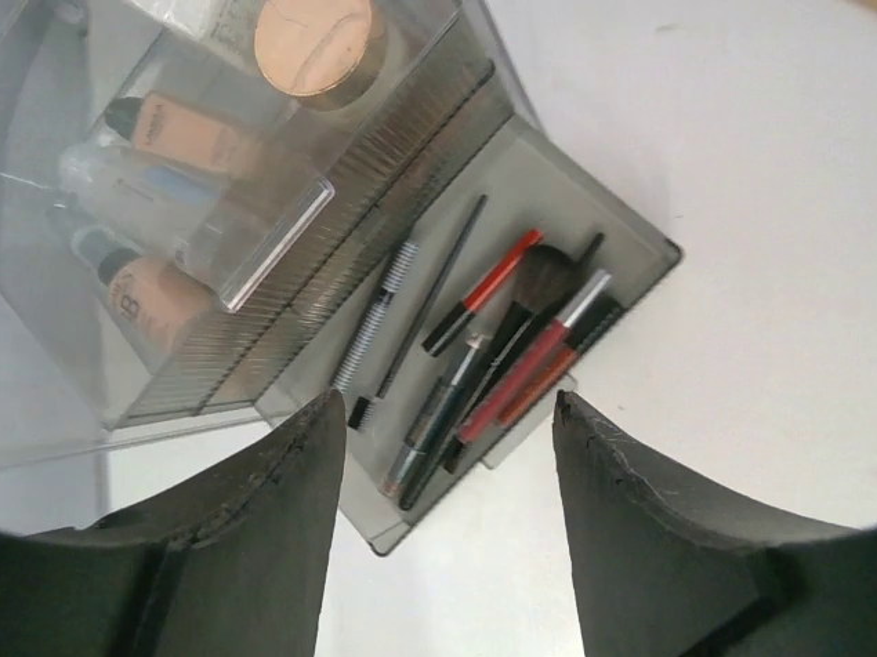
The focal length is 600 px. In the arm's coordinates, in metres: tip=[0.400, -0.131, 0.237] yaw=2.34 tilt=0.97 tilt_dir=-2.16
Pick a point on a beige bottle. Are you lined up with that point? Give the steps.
Beige bottle: pixel (156, 297)
Spot straight below the gripper: (562, 383)
Error right in the picture: about -0.172 m
Error up in the picture: about 0.044 m
Picture right, in the arm's axes = (cos(yaw), sin(yaw)) = (cos(2.34), sin(2.34)) = (-0.696, 0.718)
Picture up, in the arm's axes = (-sin(yaw), cos(yaw)) = (-0.718, -0.696)
Move = error right * picture right + error up * picture up = -0.172 * (-0.696, 0.718) + 0.044 * (-0.718, -0.696) = (0.088, -0.154) m
New position = tip + move = (0.400, -0.131) + (0.088, -0.154) = (0.488, -0.285) m
Length of the move = sqrt(0.088^2 + (-0.154)^2) = 0.177 m
Lined up (within 0.02 m)? 0.177 >= 0.02, so no
